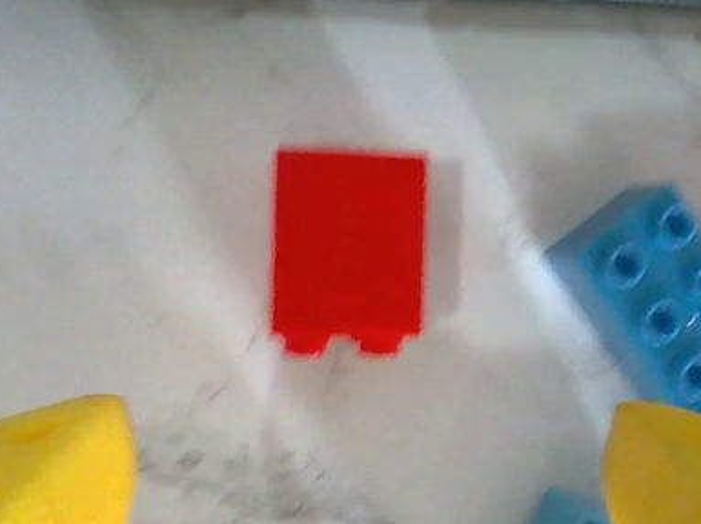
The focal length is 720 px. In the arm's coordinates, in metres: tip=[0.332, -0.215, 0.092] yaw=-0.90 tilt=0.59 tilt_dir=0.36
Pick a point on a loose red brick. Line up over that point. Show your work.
Loose red brick: at (350, 246)
Where the gripper would land: (319, 366)
Gap right in the image ≈ 0.005 m
Gap up in the image ≈ 0.025 m
Image right, in the arm's axes = (cos(yaw), sin(yaw)) = (cos(-0.90), sin(-0.90)) = (0.622, -0.783)
Image up, in the arm's axes = (-sin(yaw), cos(yaw)) = (0.783, 0.622)
Move = gap right × image right + gap up × image up = 0.005 × (0.622, -0.783) + 0.025 × (0.783, 0.622) = (0.023, 0.012) m
Target = tip + move = (0.332, -0.215) + (0.023, 0.012) = (0.355, -0.203) m
Distance to move = √(0.023² + 0.012²) = 0.026 m
Already lined up (within 0.02 m)? 0.026 ≥ 0.02, so no
